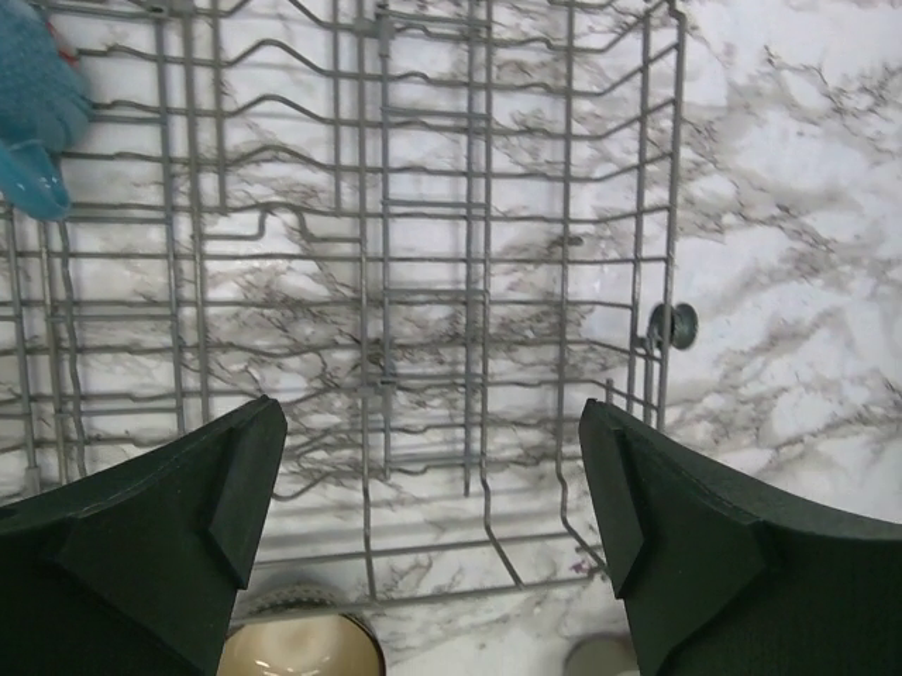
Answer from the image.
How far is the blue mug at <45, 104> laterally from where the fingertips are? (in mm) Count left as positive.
+195
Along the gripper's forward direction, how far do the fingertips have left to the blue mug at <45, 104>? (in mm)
182
